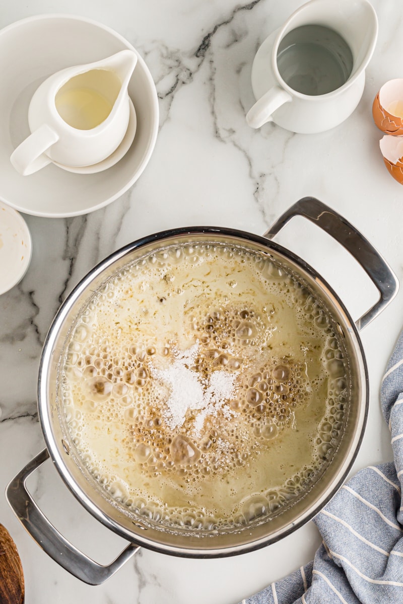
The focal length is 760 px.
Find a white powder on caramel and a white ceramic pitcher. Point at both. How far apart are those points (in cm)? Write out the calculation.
White powder on caramel: at (194, 390), depth ≈ 53.1 cm
White ceramic pitcher: at (78, 115), depth ≈ 52.5 cm
Gap in the image plane ≈ 20.7 cm
Depth gap = 53.1 − 52.5 = 0.6 cm
Total distance = √(gap in the image plane² + depth gap²) = √(20.7² + 0.6²) = 20.7 cm
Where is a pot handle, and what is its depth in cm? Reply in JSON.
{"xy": [54, 535], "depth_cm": 51.1}
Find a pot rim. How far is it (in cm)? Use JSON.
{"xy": [144, 533], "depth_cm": 51.7}
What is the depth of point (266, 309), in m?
0.542
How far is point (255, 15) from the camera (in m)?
0.558
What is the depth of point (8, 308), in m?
0.565
